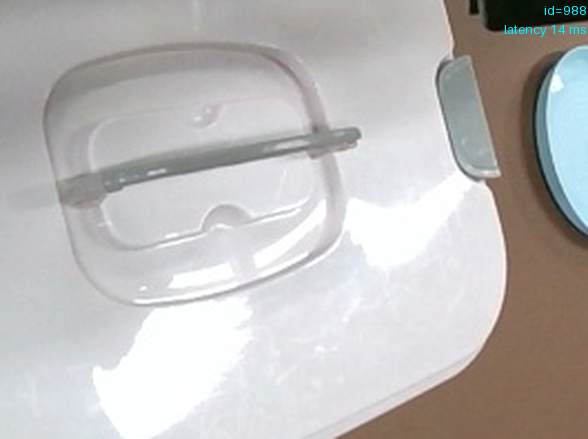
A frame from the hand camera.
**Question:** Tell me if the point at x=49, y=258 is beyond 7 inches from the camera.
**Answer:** Yes

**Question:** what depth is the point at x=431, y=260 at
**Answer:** Roughly 16.0 inches

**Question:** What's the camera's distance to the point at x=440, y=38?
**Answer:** Roughly 17.0 inches

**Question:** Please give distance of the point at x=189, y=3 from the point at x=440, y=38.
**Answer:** Roughly 5.6 inches

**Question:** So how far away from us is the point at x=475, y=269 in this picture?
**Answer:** Roughly 16.6 inches

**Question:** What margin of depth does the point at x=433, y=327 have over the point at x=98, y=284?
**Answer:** Roughly 3.5 inches

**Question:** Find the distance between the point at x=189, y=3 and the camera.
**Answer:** Roughly 13.9 inches

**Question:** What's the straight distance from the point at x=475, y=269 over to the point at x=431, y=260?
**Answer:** Roughly 1.2 inches

